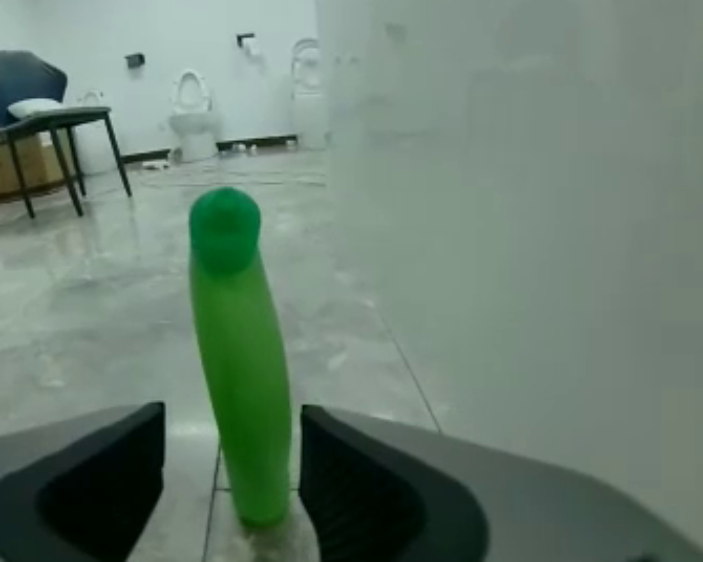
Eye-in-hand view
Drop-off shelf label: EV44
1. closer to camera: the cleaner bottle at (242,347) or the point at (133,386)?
the cleaner bottle at (242,347)
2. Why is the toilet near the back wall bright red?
It isn't red; it's white.
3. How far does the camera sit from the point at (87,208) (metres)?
1.01 m
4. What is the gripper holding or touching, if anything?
A green bottle is between the gripper's jaws, though it isn't clear whether they are touching it.
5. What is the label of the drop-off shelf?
The drop-off shelf is labelled EV44.
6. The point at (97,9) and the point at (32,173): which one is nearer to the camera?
the point at (32,173)
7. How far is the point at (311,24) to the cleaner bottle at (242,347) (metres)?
3.52 m
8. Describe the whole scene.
A green bottle stands upright between the dark jaws of a gripper, on a shiny pale floor. White toilets are lined up near the back wall, and a dark chair is on the left. A plain pale surface fills the right side.
